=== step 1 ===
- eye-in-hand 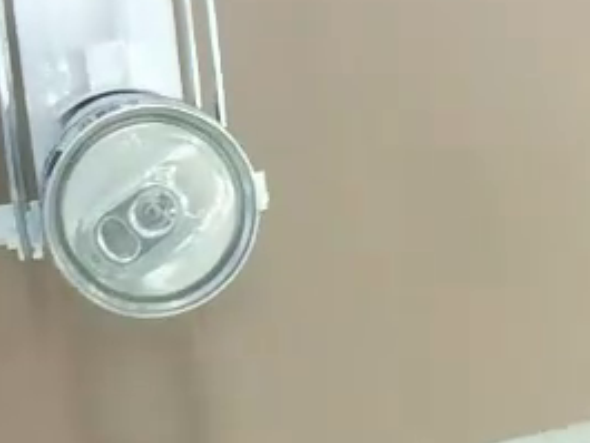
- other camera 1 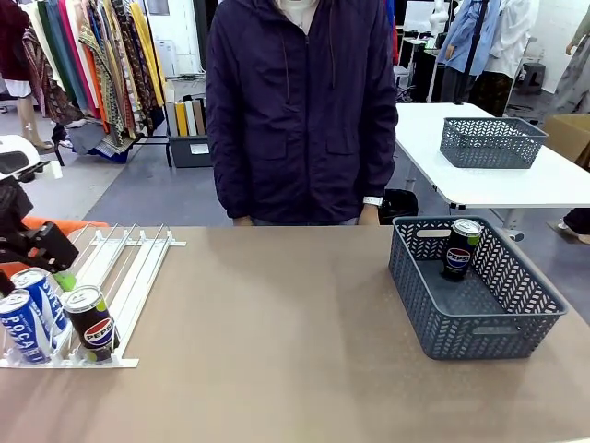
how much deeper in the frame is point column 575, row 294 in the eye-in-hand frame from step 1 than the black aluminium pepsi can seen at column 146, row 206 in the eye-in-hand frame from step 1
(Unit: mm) 222 mm.
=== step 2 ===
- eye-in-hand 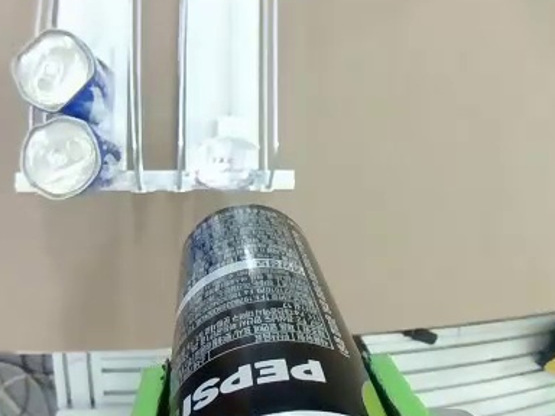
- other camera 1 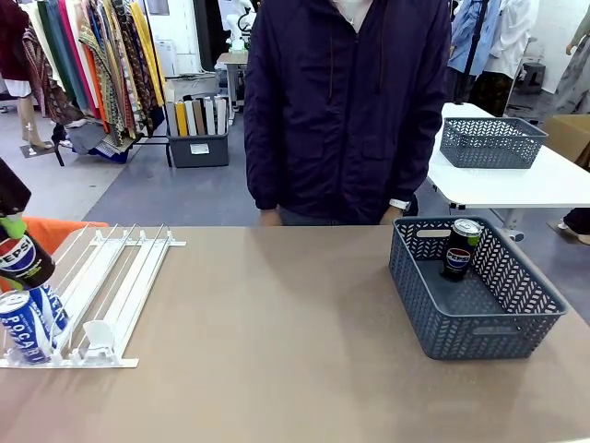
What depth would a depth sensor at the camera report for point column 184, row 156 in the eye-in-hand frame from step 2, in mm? 450 mm.
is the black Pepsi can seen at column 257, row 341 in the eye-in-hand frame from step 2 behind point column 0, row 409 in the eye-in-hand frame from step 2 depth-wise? No.
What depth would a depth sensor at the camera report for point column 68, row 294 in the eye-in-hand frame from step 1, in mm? 340 mm.
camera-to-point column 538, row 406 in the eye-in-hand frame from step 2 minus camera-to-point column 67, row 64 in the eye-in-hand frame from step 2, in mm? 419 mm.
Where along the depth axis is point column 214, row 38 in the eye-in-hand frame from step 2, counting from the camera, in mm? 447 mm.
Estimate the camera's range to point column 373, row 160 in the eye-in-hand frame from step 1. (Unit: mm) 370 mm.
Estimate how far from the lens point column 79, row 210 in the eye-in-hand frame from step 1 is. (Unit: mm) 190 mm.
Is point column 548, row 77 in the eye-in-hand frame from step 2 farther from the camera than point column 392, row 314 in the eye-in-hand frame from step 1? Yes.
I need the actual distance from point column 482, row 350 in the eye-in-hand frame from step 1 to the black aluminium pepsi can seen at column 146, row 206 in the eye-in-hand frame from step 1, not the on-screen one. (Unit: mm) 258 mm.
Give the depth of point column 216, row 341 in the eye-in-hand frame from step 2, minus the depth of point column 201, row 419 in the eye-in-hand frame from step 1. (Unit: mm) -238 mm.
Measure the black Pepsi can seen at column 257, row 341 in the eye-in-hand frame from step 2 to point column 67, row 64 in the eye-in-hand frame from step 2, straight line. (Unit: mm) 247 mm.
